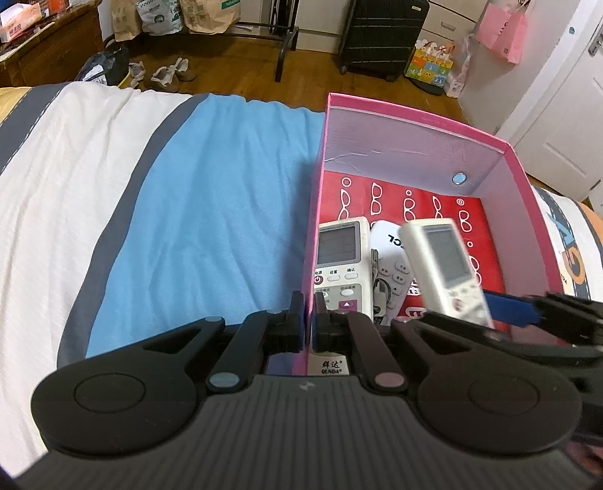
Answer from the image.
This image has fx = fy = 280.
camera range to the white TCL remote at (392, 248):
24 cm
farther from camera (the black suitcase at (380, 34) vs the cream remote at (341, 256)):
the black suitcase
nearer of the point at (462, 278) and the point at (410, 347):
the point at (410, 347)
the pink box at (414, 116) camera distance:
23 cm
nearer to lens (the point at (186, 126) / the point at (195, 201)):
the point at (195, 201)
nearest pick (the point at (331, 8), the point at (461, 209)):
the point at (461, 209)
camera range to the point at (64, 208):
24 cm
